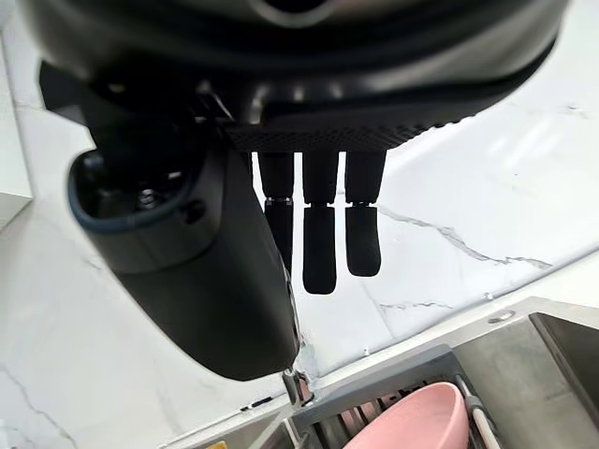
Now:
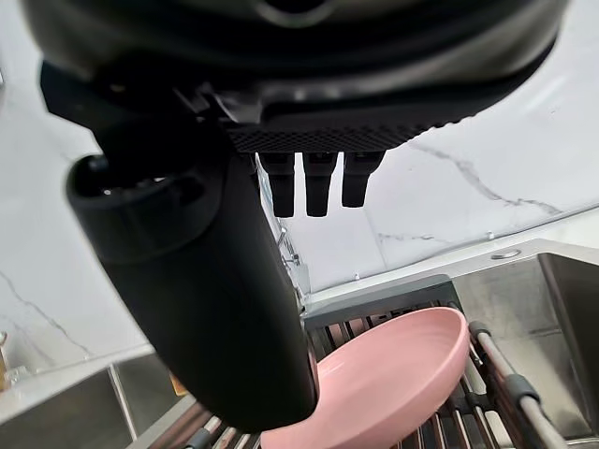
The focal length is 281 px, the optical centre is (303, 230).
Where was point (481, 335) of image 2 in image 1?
[475, 412]
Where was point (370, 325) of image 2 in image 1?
[382, 408]
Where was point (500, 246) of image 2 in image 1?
[497, 307]
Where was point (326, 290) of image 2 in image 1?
[335, 371]
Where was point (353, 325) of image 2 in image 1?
[365, 410]
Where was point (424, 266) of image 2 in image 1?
[430, 334]
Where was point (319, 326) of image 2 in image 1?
[330, 416]
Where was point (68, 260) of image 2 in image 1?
[80, 363]
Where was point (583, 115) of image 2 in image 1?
[545, 174]
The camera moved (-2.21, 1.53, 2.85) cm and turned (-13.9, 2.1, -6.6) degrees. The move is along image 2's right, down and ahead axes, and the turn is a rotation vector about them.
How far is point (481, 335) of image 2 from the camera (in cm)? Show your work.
In image 1: (475, 412)
Lens distortion: small
Corrected for the turn = (475, 412) rotated by (13.9, -2.1, 6.6) degrees = (427, 339)
Disparity in x = 427 − 481 = -54 px
Pixels from centre = 427 − 303 = 124 px
Depth = (focal length × move right − pixels from centre × move ahead) ÷ disparity = (281 × (-2.21) − 124 × 2.85) ÷ (-54) = (-621.01 − 353.4) ÷ (-54) = -974.41 ÷ (-54) = 18.0 cm
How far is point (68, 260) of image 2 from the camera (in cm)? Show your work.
In image 1: (80, 363)
Lens distortion: small
Corrected for the turn = (80, 363) rotated by (13.9, -2.1, 6.6) degrees = (70, 264)
Disparity in y = 264 − 260 = 4 px, too small to triangulate
Depth by eye ≈ 72.3 cm
